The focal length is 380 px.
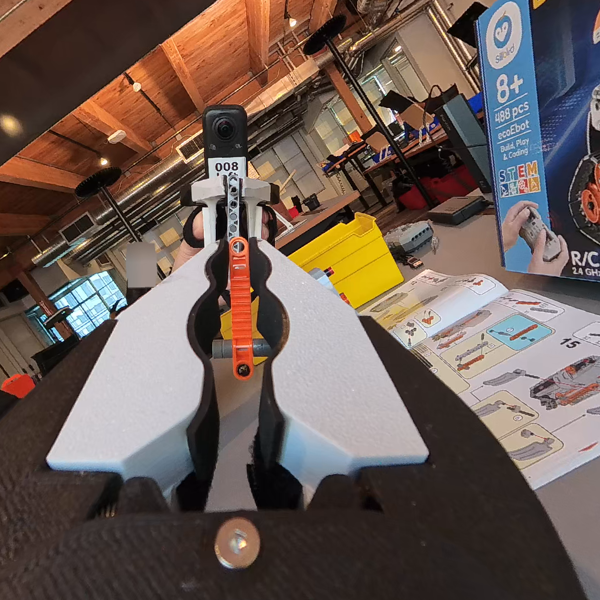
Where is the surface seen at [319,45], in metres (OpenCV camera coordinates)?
(0.118, -2.147, 3.140)

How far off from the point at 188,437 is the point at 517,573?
5.1 centimetres

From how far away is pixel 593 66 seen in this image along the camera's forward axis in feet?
0.841

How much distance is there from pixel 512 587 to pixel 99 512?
0.057 m

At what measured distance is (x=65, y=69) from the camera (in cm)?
247.2

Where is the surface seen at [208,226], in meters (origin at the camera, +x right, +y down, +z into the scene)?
(-0.077, -0.060, 0.297)

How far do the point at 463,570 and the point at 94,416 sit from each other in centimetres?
6.1

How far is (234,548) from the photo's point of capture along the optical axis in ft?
0.178

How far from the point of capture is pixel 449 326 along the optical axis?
1.262ft

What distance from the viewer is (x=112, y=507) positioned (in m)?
0.059

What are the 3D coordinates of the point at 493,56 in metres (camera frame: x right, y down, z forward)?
(0.155, -0.204, 0.334)

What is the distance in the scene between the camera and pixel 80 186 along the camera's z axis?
2.670 metres

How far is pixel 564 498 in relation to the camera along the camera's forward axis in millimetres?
203

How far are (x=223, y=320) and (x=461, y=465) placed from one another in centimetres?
38.3

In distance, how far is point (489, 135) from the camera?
364 mm

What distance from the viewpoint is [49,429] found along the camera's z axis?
0.064 metres
